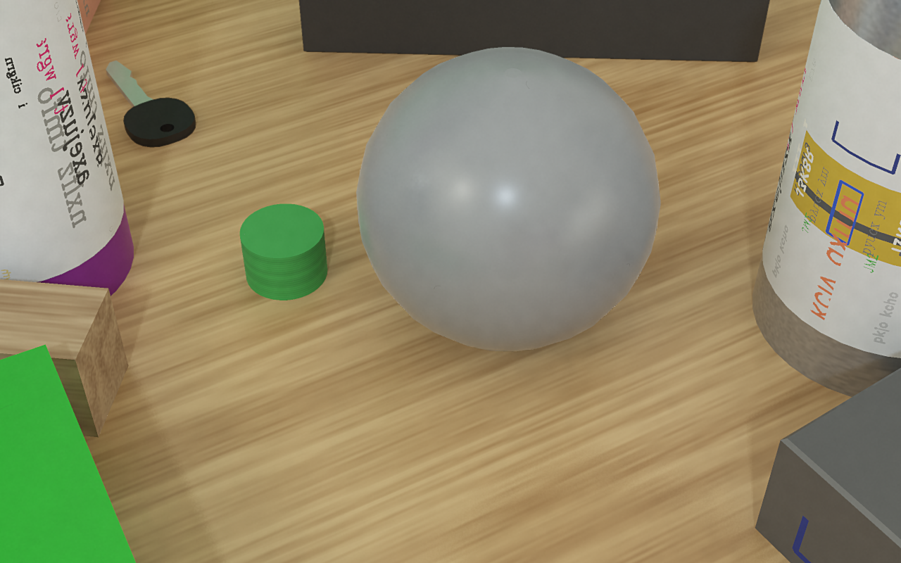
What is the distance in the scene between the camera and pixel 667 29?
37.4cm

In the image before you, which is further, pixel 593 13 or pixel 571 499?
pixel 593 13

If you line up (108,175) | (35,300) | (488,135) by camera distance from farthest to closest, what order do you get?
(108,175) > (35,300) > (488,135)

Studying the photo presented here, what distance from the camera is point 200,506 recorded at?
0.846 ft

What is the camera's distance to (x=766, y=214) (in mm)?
328

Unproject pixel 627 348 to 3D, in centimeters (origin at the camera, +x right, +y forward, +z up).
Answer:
(4.2, 29.2, -1.6)

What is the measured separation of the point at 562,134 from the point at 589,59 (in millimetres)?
142

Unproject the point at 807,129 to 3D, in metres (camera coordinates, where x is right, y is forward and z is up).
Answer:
(0.074, 0.256, 0.032)

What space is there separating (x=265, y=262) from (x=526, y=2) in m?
0.128

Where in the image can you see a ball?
(508, 199)

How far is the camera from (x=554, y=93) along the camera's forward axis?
252 mm

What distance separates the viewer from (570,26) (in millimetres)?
374

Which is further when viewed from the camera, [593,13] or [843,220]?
[593,13]

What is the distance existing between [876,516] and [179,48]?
0.259 meters

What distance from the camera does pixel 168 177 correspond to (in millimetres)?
339

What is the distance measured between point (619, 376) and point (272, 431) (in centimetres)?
8.0

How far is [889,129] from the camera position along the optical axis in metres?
0.235

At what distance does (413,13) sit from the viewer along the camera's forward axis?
0.373 metres
